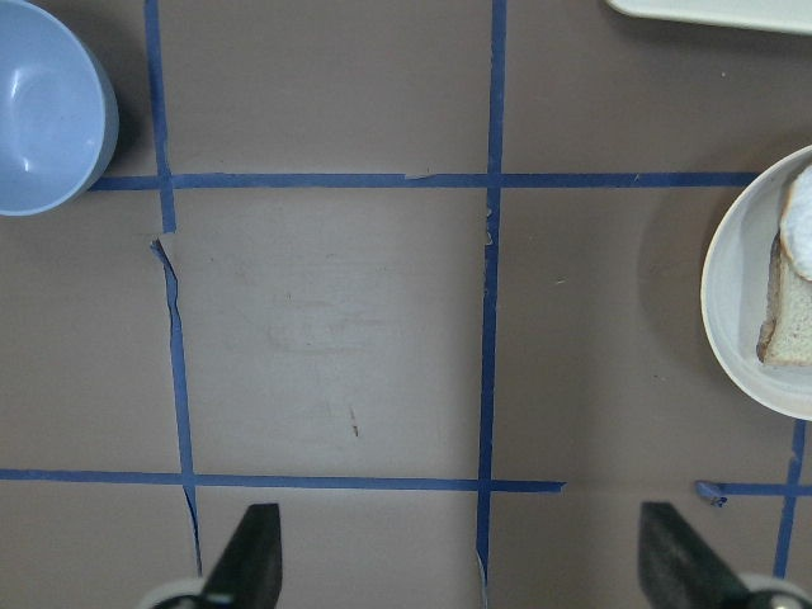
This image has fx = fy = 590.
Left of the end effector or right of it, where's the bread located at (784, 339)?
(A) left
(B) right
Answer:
B
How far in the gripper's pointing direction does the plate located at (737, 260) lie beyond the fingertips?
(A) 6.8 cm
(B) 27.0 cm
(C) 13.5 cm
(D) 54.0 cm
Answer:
B
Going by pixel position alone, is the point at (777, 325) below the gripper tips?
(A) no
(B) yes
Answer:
A
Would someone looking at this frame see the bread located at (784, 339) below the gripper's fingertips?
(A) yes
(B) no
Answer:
B
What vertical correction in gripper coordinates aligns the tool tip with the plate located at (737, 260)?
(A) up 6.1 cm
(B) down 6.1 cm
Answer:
A
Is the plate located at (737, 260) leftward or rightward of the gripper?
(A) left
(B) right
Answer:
B
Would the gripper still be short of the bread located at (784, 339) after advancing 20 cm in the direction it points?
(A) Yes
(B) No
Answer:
A
